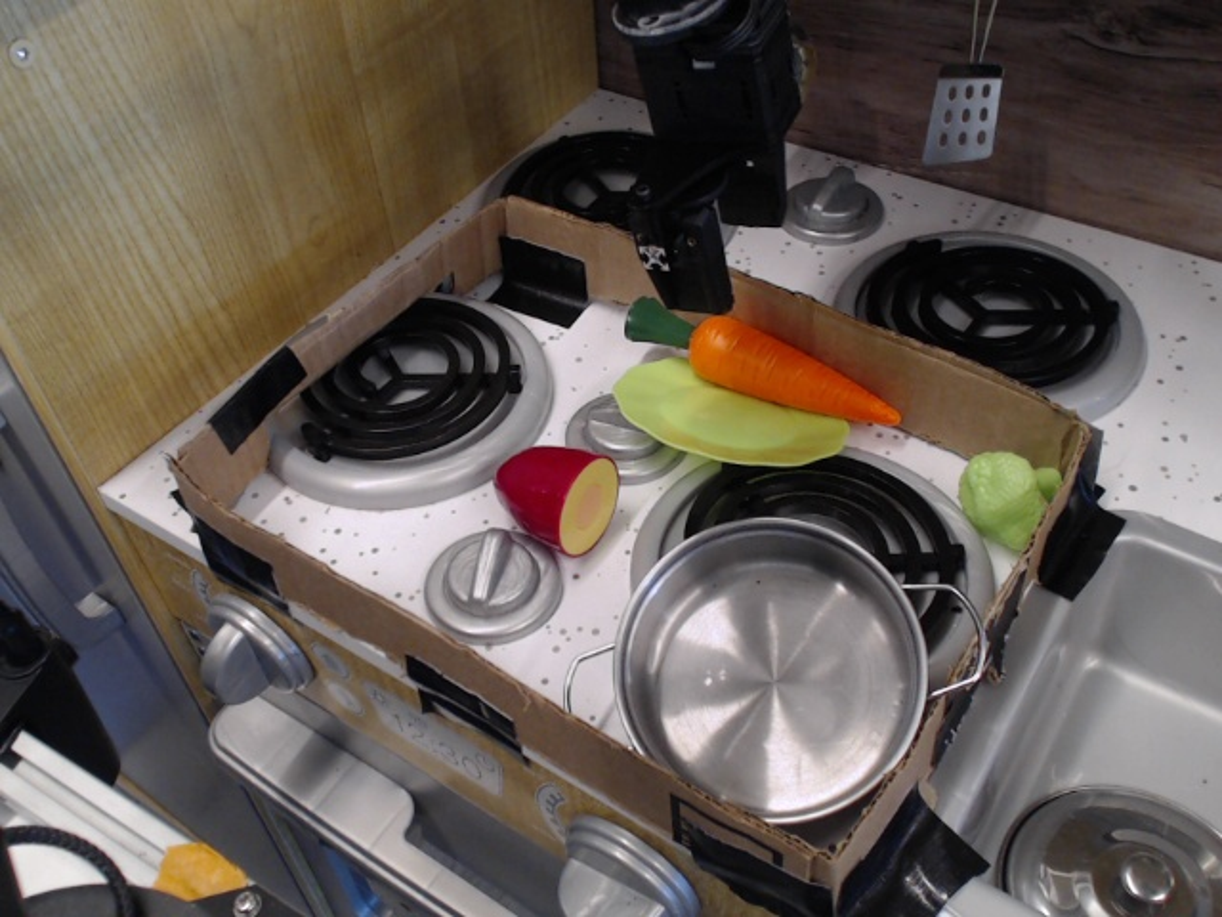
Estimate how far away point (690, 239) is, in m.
0.404
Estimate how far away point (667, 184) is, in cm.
39.1
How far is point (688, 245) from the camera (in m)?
0.406
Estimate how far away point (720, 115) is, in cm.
39.2
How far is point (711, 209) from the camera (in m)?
0.406
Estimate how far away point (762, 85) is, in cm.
37.7
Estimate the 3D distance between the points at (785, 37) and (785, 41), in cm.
0.1
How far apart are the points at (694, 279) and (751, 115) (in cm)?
6.7
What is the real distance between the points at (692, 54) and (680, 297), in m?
0.093
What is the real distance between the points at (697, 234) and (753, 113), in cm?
4.4
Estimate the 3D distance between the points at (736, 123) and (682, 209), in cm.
3.4
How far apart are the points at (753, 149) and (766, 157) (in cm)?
5.6
